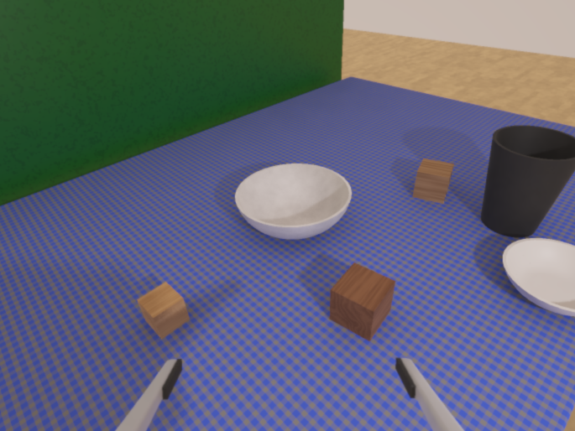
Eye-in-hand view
<question>I want to know how far the surface at (81, 283) is from the camera. [centimetres] Answer in a sentence.</question>
<answer>The distance between the lens and the surface at (81, 283) is 38.9 cm.</answer>
<question>For the cup located at (526, 178) and the block located at (432, 180), which is farther from the camera? Answer in a sentence.</question>
<answer>For the cup located at (526, 178) versus the block located at (432, 180), the deeper object is the block.</answer>
<question>Would you say the cube located at (164, 309) sits under 60 cm away from the camera? Yes or no?</question>
<answer>yes</answer>
